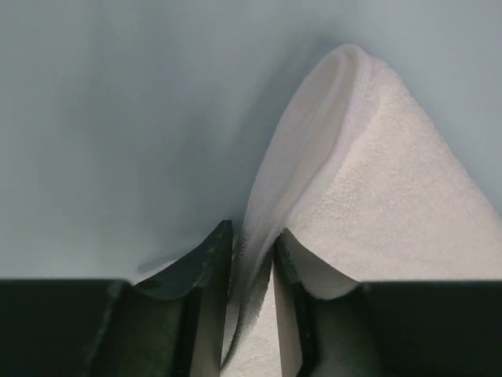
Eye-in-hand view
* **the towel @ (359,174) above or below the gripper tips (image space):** Above.
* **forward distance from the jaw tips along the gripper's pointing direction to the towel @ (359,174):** 0.5 in.
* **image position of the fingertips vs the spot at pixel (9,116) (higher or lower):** Lower.
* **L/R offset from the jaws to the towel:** 2.0 in right.
